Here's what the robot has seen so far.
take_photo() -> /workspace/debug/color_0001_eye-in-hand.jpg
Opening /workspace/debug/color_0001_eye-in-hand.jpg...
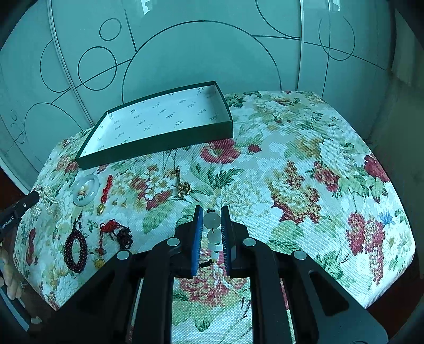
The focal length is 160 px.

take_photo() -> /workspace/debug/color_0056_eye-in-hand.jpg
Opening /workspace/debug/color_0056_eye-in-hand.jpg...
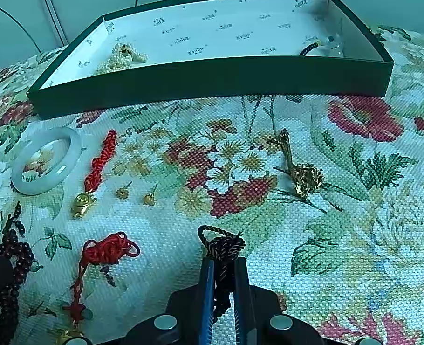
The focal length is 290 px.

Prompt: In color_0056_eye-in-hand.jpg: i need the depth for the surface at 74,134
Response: 0.218 meters.

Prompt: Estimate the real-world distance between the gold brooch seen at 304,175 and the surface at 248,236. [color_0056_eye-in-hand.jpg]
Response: 0.051 meters.

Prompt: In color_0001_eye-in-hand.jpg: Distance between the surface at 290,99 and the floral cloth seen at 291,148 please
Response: 0.195 meters.

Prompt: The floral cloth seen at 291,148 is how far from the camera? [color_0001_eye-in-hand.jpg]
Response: 0.246 meters.

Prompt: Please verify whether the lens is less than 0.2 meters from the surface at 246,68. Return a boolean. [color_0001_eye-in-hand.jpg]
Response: False

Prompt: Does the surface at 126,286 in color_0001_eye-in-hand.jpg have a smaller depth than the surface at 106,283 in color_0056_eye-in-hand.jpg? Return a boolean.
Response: True

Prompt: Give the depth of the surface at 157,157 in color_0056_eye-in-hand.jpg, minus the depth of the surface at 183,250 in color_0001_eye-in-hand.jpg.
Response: 0.121 meters.

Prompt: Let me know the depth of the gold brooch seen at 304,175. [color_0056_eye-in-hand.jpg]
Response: 0.165 meters.

